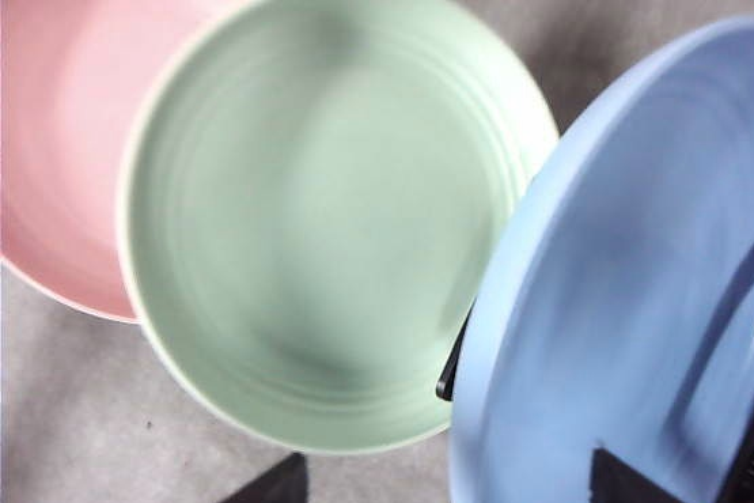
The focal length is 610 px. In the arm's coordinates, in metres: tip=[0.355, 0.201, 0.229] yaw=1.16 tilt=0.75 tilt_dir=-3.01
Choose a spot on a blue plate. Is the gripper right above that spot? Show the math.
Blue plate: pixel (650, 279)
Spot straight below the gripper: (459, 472)
Error right in the image: about 0.031 m
Error up in the image: about 0.067 m
Image right, in the arm's axes = (cos(yaw), sin(yaw)) = (cos(1.16), sin(1.16)) = (0.399, 0.917)
Image up, in the arm's axes = (-sin(yaw), cos(yaw)) = (-0.917, 0.399)
Move = error right * image right + error up * image up = 0.031 * (0.399, 0.917) + 0.067 * (-0.917, 0.399) = (-0.049, 0.055) m
Target = tip + move = (0.355, 0.201) + (-0.049, 0.055) = (0.306, 0.256) m
Distance to move = sqrt((-0.049)^2 + 0.055^2) = 0.074 m
Lined up (within 0.02 m)? 0.074 >= 0.02, so no
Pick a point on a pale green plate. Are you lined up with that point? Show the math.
Pale green plate: pixel (333, 157)
Spot straight below the gripper: (459, 472)
Error right in the image: about -0.091 m
Error up in the image: about 0.132 m
Image right, in the arm's axes = (cos(yaw), sin(yaw)) = (cos(1.16), sin(1.16)) = (0.399, 0.917)
Image up, in the arm's axes = (-sin(yaw), cos(yaw)) = (-0.917, 0.399)
Move = error right * image right + error up * image up = -0.091 * (0.399, 0.917) + 0.132 * (-0.917, 0.399) = (-0.157, -0.031) m
Target = tip + move = (0.355, 0.201) + (-0.157, -0.031) = (0.198, 0.170) m
Distance to move = sqrt((-0.157)^2 + (-0.031)^2) = 0.160 m
Lined up (within 0.02 m)? 0.160 >= 0.02, so no
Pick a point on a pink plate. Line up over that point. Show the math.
Pink plate: pixel (83, 60)
Spot straight below the gripper: (459, 472)
Error right in the image: about -0.234 m
Error up in the image: about 0.207 m
Image right, in the arm's axes = (cos(yaw), sin(yaw)) = (cos(1.16), sin(1.16)) = (0.399, 0.917)
Image up, in the arm's axes = (-sin(yaw), cos(yaw)) = (-0.917, 0.399)
Move = error right * image right + error up * image up = -0.234 * (0.399, 0.917) + 0.207 * (-0.917, 0.399) = (-0.283, -0.132) m
Target = tip + move = (0.355, 0.201) + (-0.283, -0.132) = (0.072, 0.069) m
Distance to move = sqrt((-0.283)^2 + (-0.132)^2) = 0.312 m
Lined up before moving (within 0.02 m)? 0.312 >= 0.02, so no
